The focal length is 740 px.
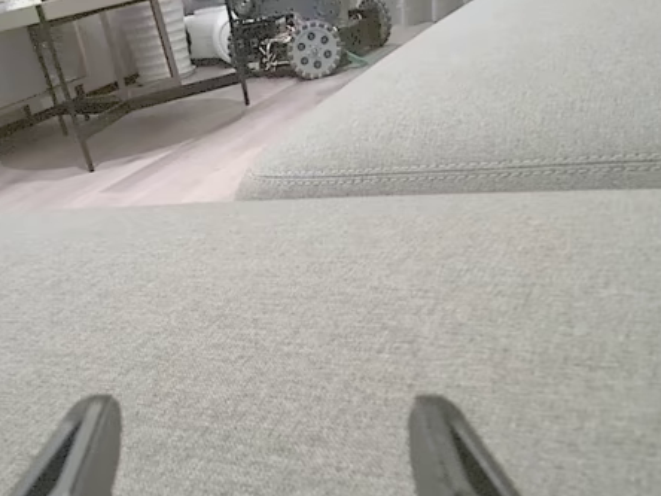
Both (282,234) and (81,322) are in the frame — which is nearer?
(81,322)

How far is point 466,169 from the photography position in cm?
50.9

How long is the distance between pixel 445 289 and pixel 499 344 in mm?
39

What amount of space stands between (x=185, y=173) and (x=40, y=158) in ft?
2.491

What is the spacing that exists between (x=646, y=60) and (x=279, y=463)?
0.490 m

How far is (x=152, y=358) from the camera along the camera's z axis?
0.213m

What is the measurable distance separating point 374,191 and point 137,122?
232.6cm

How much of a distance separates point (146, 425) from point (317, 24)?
9.342ft

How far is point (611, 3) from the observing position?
0.765 metres

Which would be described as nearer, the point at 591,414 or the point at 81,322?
the point at 591,414

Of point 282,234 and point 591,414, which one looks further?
point 282,234

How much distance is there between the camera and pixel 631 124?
488mm

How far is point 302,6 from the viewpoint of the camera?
3.010 m

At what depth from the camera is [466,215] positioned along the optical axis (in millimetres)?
299

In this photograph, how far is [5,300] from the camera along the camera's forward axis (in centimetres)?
28.3

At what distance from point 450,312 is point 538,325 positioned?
0.025 m

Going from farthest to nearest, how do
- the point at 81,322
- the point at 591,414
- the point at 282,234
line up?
1. the point at 282,234
2. the point at 81,322
3. the point at 591,414

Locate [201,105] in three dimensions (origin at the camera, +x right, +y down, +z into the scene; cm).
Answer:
(-47.3, -51.6, 275.6)

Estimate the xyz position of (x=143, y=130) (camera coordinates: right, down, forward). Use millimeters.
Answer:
(-637, -398, 2537)

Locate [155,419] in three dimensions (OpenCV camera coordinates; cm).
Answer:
(-4.5, 4.4, 18.2)

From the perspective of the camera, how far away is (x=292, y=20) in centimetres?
304.3

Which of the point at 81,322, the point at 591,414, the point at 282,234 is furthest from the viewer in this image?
the point at 282,234

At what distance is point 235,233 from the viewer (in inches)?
12.56
